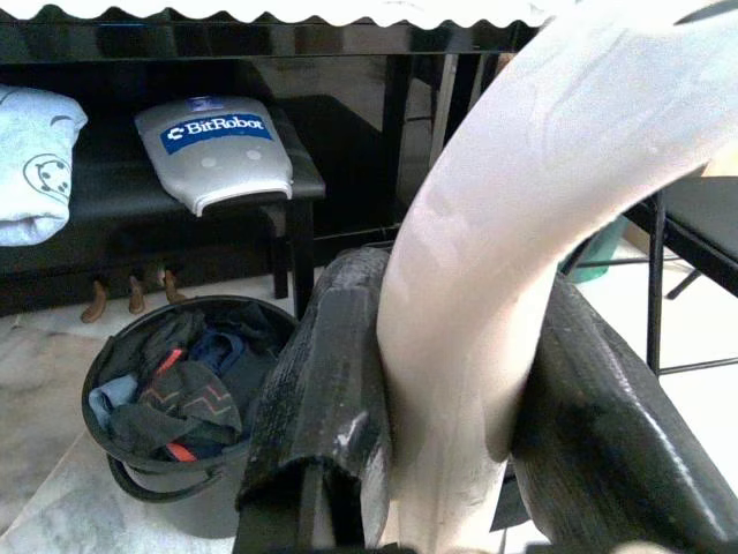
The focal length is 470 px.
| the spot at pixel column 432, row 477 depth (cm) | 7 |
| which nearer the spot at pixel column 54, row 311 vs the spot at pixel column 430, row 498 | spot at pixel column 430, row 498 |
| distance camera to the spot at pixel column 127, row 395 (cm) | 59 |
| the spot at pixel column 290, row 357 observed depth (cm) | 6 |
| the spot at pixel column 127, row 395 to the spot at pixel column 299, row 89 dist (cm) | 59 |
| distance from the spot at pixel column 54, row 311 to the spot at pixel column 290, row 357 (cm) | 116 |
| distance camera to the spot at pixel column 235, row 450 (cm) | 54 |
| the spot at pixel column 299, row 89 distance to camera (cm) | 85 |
